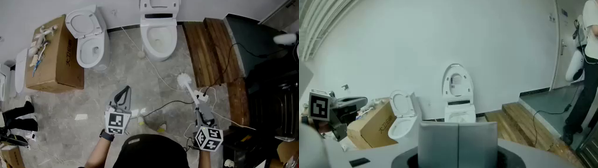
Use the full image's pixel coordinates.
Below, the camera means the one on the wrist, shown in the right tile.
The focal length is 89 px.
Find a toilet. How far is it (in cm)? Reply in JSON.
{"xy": [458, 111], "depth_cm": 118.9}
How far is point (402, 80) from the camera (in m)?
1.246
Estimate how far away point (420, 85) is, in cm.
130.7
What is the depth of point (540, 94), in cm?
145.7
